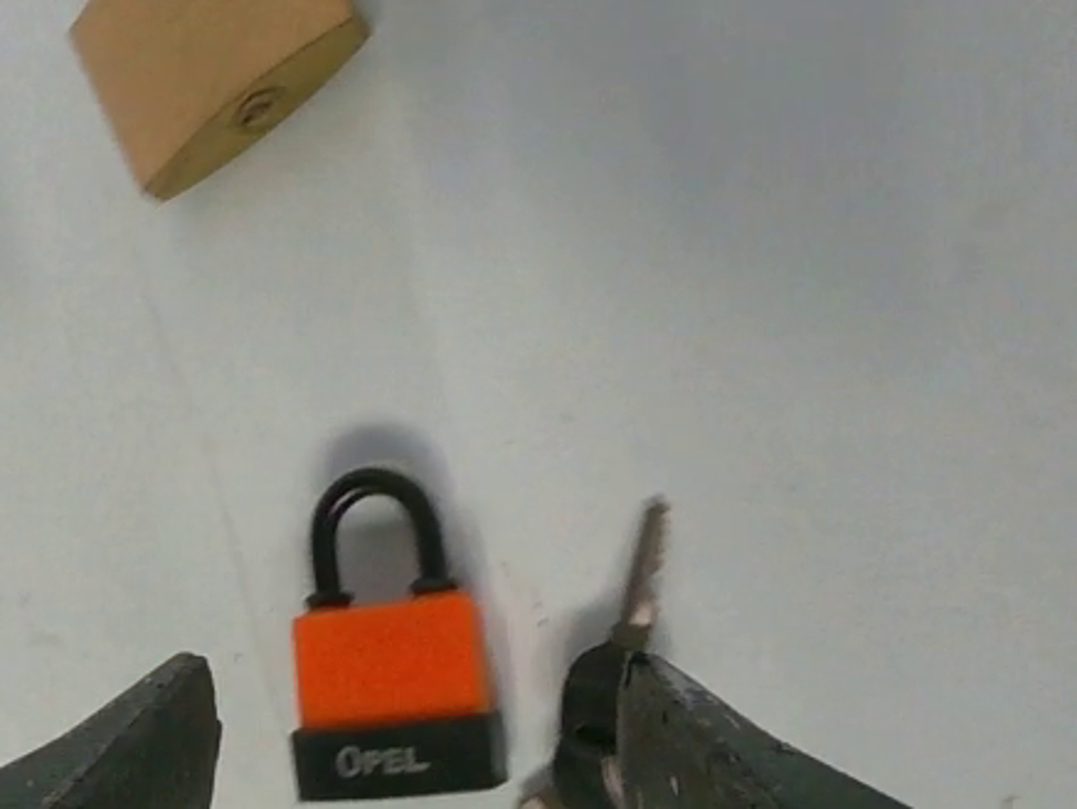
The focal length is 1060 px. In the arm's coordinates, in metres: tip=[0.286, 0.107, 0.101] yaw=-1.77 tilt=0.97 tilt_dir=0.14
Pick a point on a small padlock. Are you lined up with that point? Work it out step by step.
Small padlock: at (400, 738)
Going straight down, the gripper lands at: (593, 639)
Offset right in the picture ≈ -0.036 m
Offset up in the picture ≈ -0.020 m
Picture right, in the arm's axes = (cos(yaw), sin(yaw)) = (cos(-1.77), sin(-1.77)) = (-0.198, -0.980)
Picture up, in the arm's axes = (-sin(yaw), cos(yaw)) = (0.980, -0.198)
Move = offset right × picture right + offset up × picture up = -0.036 × (-0.198, -0.980) + (-0.020) × (0.980, -0.198) = (-0.012, 0.039) m
Goal = tip + move = (0.286, 0.107) + (-0.012, 0.039) = (0.274, 0.146) m
Length of the move = √((-0.012)² + 0.039²) = 0.041 m
Lined up (within 0.02 m)? 0.041 ≥ 0.02, so no
